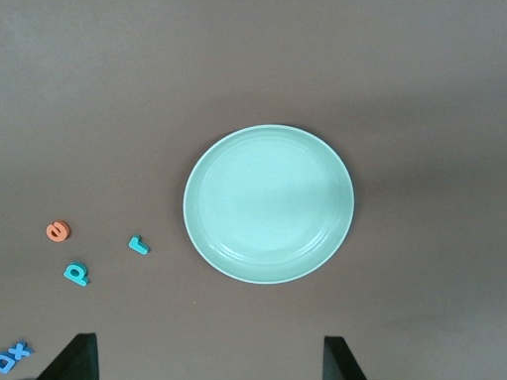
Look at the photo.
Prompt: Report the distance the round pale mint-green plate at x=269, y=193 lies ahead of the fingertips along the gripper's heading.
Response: 30.6 centimetres

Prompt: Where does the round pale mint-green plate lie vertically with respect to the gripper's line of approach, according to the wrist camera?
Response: 3.8 centimetres up

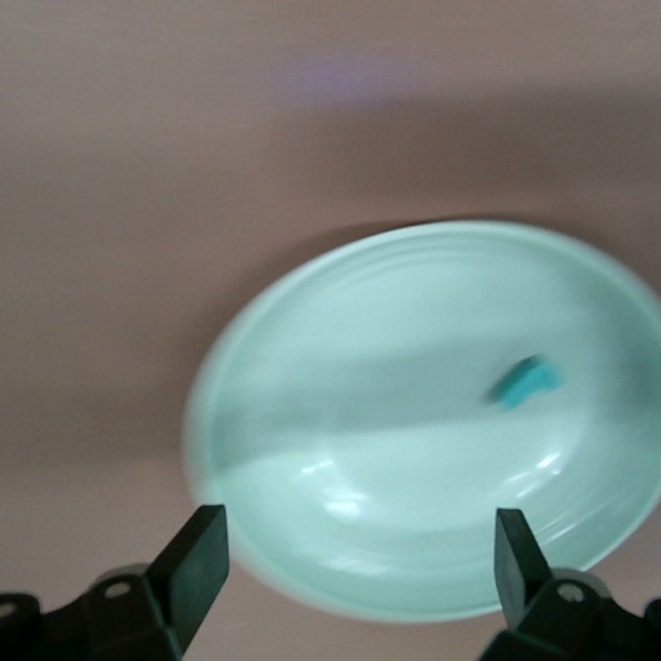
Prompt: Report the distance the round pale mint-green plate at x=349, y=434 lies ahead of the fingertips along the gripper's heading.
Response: 7.1 centimetres

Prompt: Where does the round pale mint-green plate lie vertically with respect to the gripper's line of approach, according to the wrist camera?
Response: 0.7 centimetres up

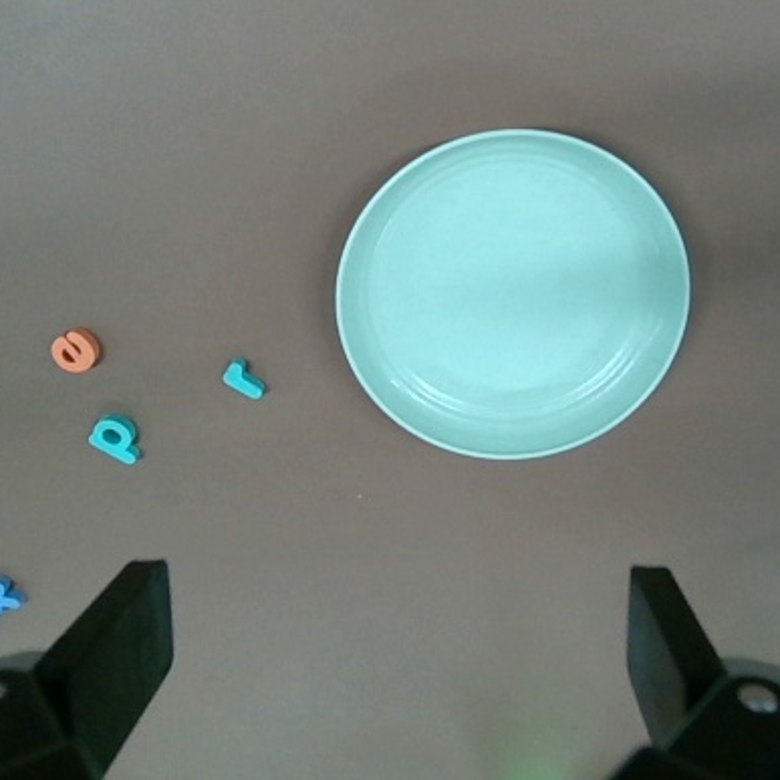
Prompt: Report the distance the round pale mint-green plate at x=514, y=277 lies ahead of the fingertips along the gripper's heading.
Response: 29.8 centimetres

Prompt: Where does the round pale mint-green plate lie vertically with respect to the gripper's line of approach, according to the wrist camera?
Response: 3.9 centimetres up

